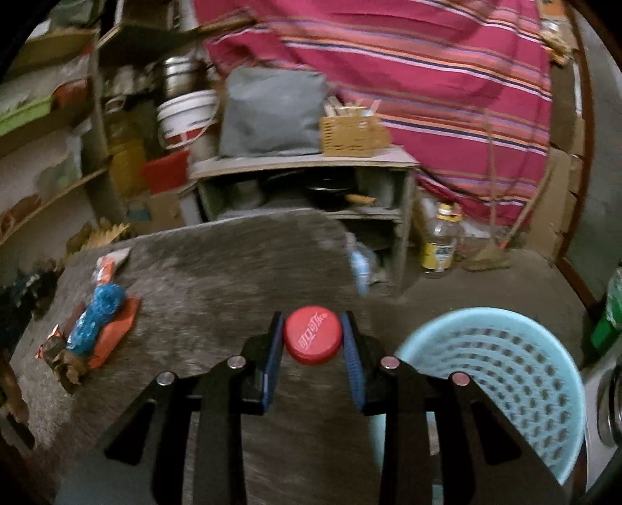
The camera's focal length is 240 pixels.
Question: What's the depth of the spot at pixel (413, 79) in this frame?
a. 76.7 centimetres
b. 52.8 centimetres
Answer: a

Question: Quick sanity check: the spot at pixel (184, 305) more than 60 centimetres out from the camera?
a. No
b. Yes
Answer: a

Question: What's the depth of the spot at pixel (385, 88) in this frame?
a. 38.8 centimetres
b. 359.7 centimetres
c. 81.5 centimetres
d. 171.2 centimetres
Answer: c

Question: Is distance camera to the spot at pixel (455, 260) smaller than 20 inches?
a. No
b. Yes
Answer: a

